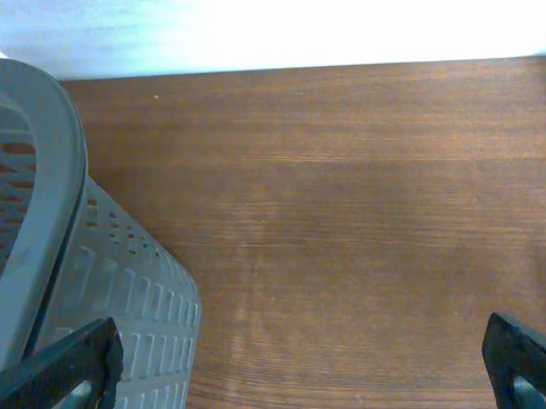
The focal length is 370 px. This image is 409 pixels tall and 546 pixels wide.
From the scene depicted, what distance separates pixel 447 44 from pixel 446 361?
0.377 meters

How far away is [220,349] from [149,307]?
150 millimetres

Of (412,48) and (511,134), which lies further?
(412,48)

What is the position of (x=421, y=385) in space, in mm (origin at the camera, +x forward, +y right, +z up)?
(338, 141, -173)

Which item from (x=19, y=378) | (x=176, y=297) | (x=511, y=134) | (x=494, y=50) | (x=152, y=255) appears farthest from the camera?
(x=494, y=50)

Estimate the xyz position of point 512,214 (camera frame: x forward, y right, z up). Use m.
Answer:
(0.380, 0.261, -0.011)

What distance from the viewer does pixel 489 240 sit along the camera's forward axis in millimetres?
375

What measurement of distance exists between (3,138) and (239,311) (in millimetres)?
262

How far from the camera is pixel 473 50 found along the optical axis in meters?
0.453

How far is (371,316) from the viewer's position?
0.371 m

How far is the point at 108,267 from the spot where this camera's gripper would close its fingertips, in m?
0.153

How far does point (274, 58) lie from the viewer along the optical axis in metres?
0.506

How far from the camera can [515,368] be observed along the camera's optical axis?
3.00 inches

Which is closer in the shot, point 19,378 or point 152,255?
point 19,378

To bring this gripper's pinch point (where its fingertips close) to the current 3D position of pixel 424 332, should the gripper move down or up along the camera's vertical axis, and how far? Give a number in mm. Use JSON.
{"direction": "down", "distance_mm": 94}

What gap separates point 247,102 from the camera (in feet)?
1.662

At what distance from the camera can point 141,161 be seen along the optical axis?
1.651 ft

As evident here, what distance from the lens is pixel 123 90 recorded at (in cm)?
55.9

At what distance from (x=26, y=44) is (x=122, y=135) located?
18.5cm

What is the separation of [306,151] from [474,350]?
0.284 m

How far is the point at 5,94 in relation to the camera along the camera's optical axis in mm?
184

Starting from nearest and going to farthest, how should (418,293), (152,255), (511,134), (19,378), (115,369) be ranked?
(19,378) → (115,369) → (152,255) → (418,293) → (511,134)

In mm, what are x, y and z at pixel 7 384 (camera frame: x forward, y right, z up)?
(67, -45, -31)

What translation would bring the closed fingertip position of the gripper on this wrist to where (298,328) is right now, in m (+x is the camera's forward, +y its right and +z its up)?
(0.287, 0.020, -0.095)

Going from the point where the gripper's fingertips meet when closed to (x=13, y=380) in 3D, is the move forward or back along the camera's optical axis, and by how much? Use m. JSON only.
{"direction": "back", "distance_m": 0.027}

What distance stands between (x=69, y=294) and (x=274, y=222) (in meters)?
0.274

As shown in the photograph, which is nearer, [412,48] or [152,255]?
[152,255]
